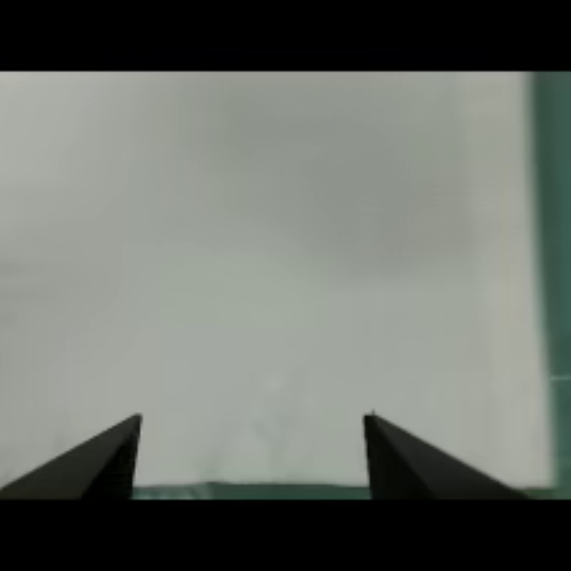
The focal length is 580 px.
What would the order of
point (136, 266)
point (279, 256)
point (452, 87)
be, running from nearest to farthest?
point (452, 87)
point (279, 256)
point (136, 266)

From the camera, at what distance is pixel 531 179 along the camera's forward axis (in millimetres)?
207

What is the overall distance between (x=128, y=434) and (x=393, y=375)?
0.126 m

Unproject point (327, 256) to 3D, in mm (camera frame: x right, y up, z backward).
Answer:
(36, 28, -263)

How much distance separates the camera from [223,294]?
1.002ft

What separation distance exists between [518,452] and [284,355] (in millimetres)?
111

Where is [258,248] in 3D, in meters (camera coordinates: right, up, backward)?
(0.005, 0.034, -0.286)

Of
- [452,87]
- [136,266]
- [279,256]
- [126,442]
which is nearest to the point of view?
[126,442]

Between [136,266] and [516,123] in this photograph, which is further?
[136,266]

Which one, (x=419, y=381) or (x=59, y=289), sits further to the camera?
(x=59, y=289)

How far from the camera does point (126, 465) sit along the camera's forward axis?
0.579 feet

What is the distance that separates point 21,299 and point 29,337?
2.8cm

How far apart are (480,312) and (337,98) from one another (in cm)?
10.7

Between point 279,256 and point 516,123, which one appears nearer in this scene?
point 516,123

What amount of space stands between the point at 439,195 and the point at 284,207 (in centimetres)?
7.3

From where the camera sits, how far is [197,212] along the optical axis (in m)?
0.307

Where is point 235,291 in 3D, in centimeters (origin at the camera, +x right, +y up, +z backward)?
(-0.6, 1.4, -30.0)

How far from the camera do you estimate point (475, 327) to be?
0.228 meters

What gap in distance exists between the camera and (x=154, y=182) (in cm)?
32.3

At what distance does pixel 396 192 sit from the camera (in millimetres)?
238

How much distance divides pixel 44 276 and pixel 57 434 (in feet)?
0.377

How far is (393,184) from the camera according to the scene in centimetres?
23.8

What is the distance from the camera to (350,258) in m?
0.256
